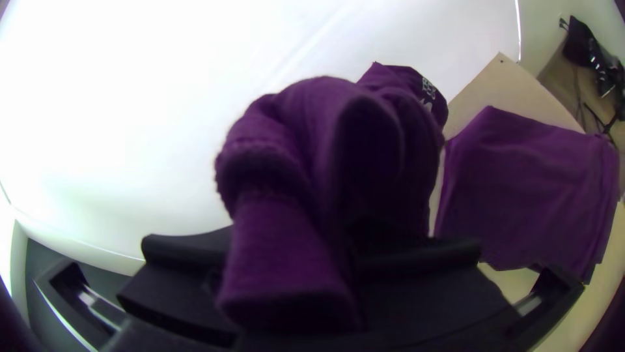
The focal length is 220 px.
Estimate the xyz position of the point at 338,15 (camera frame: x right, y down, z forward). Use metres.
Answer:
(0.043, -0.231, 0.336)

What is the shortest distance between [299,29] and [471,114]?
1.177 feet

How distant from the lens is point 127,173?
0.432 m

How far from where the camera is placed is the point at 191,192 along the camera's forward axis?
55.1 cm

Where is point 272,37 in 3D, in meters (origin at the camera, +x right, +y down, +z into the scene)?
(-0.068, -0.187, 0.337)

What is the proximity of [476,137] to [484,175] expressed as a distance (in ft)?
0.167

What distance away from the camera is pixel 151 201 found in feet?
1.737

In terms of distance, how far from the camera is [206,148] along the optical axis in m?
0.464

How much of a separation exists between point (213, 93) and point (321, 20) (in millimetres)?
234

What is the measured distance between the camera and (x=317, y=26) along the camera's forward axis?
0.343 m

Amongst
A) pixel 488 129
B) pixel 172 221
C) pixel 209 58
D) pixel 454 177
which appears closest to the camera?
pixel 488 129

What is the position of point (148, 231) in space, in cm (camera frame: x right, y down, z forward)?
(-62.0, 31.0, 63.3)

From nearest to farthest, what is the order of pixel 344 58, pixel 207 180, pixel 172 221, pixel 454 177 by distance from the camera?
pixel 454 177 → pixel 344 58 → pixel 207 180 → pixel 172 221

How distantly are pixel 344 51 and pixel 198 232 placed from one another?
29.73 inches

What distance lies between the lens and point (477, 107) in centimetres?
34.7

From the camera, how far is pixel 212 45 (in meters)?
0.314

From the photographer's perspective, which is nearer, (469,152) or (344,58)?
(469,152)

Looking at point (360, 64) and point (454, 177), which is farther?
point (360, 64)

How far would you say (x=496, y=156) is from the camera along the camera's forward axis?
0.207m

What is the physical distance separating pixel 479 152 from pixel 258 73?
1.216 feet

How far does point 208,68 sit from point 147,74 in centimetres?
11.9

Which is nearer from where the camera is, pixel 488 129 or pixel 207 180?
pixel 488 129

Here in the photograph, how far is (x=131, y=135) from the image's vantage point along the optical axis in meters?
0.368
